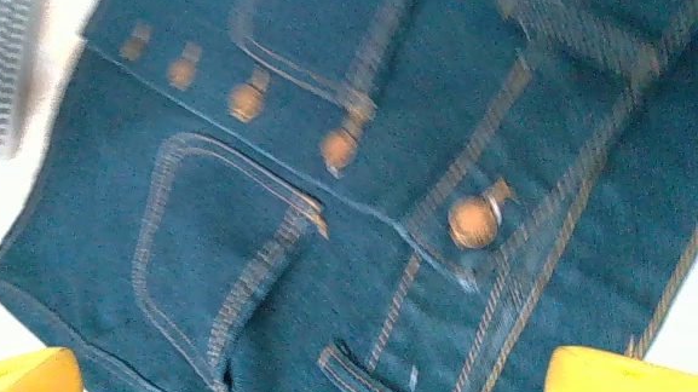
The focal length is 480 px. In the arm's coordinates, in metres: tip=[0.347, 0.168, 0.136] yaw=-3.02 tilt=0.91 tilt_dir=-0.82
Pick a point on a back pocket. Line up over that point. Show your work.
Back pocket: pixel (226, 223)
Spot straight below the gripper: (495, 338)
Gap right in the image ≈ -0.147 m
Gap up in the image ≈ 0.061 m
Image right, in the arm's axes = (cos(yaw), sin(yaw)) = (cos(-3.02), sin(-3.02)) = (-0.993, -0.121)
Image up, in the arm's axes = (-sin(yaw), cos(yaw)) = (0.121, -0.993)
Move = gap right × image right + gap up × image up = -0.147 × (-0.993, -0.121) + 0.061 × (0.121, -0.993) = (0.153, -0.043) m
Target = tip + move = (0.347, 0.168) + (0.153, -0.043) = (0.500, 0.125) m
Length of the move = √(0.153² + (-0.043)²) = 0.159 m
Lined up before moving (within 0.02 m)? 0.159 ≥ 0.02, so no
